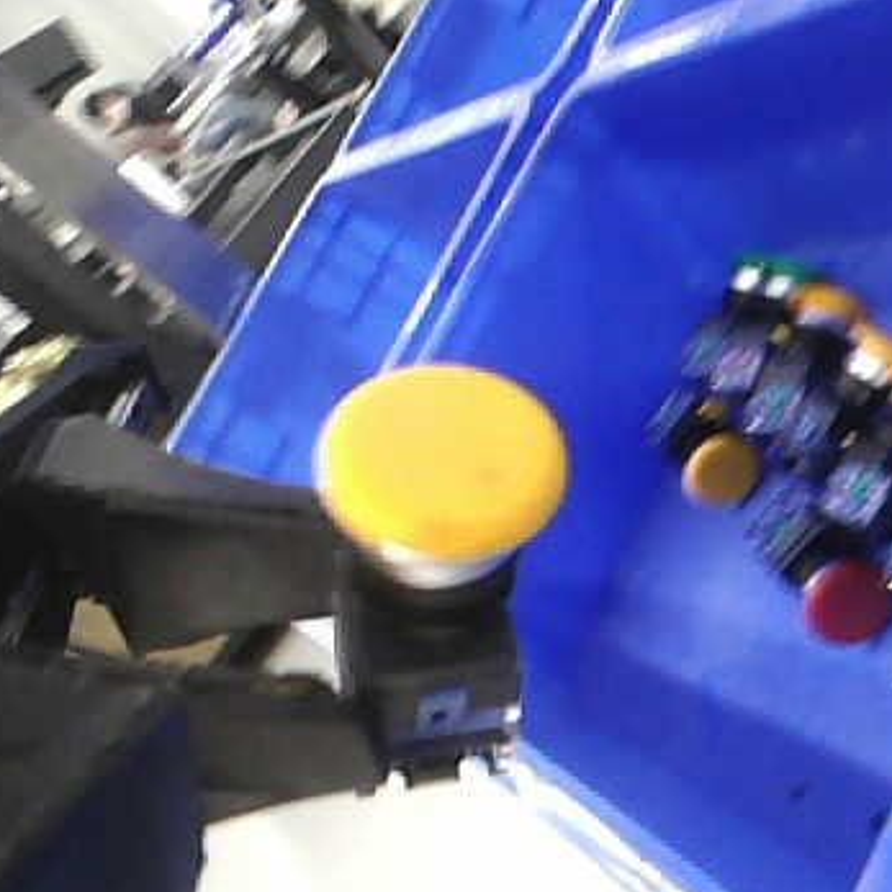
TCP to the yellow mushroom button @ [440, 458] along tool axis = 3.2 in
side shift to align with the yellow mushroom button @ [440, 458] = 0.7 in to the left
